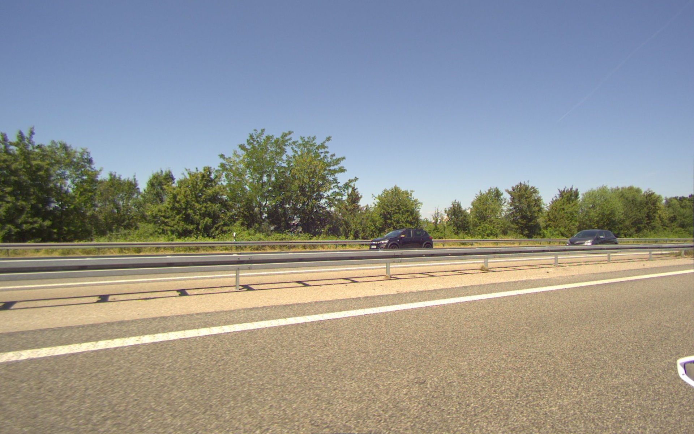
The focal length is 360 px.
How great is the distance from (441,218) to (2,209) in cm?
3995

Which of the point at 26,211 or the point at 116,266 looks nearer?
the point at 116,266

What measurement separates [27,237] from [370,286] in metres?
25.6

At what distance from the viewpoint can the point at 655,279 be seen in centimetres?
976

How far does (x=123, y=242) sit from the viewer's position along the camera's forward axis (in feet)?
71.1

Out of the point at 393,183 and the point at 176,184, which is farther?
the point at 393,183

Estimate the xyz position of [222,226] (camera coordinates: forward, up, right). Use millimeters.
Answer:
(28440, -518, -10207)

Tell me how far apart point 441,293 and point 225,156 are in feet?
86.4

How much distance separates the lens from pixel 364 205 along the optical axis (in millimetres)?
41295

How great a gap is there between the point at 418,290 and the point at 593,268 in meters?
7.99

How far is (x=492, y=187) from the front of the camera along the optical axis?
180 ft

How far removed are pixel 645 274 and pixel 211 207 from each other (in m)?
26.4

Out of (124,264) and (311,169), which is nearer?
(124,264)

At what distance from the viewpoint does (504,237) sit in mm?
39878

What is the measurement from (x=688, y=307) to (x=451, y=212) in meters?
39.1

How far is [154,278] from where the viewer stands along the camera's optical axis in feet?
28.8

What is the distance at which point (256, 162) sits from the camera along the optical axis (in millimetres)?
29156

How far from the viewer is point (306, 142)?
3405 cm

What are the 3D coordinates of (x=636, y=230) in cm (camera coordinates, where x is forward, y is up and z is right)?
(6304, -184, 5080)

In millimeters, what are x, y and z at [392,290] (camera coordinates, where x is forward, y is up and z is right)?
(7557, -1455, 909)

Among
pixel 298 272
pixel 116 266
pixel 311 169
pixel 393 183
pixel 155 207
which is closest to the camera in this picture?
pixel 116 266

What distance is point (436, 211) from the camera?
40.8m

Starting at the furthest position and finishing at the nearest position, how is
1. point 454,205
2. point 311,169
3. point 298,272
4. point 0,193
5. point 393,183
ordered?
point 454,205 > point 393,183 > point 311,169 > point 0,193 > point 298,272
